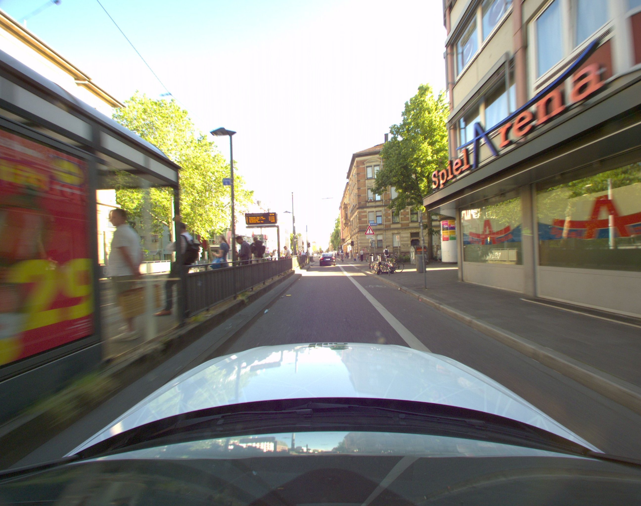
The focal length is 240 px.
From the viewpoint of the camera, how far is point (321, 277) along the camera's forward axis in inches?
600

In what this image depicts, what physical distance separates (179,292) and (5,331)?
213 centimetres

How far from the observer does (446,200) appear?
8727mm

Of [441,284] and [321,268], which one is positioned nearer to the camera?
[441,284]

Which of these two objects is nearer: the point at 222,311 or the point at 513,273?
the point at 222,311

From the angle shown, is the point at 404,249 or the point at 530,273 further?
the point at 404,249

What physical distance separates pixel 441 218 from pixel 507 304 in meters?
17.2

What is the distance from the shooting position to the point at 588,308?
4855mm

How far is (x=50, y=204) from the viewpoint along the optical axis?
2.03m

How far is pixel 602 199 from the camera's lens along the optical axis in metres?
4.73

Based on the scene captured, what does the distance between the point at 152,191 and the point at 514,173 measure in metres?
7.23

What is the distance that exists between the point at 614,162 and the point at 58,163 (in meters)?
8.82

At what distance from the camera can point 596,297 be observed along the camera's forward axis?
4.88 metres

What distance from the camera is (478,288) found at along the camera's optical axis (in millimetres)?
7936

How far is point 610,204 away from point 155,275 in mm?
8056

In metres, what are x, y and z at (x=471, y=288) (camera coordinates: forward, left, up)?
(8.07, -4.92, -1.22)

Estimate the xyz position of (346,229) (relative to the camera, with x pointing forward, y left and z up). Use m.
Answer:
(60.47, -5.52, 5.51)

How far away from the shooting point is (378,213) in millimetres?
38142

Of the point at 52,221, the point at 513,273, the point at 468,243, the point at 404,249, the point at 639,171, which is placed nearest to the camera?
the point at 52,221

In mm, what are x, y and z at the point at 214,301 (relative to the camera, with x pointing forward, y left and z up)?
(4958, 2288, -1010)

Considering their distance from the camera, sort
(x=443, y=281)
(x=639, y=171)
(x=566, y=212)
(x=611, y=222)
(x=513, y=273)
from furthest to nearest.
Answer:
(x=443, y=281) > (x=513, y=273) > (x=566, y=212) > (x=611, y=222) > (x=639, y=171)

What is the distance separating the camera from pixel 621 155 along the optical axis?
4.50 m

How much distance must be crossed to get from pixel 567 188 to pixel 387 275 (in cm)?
828
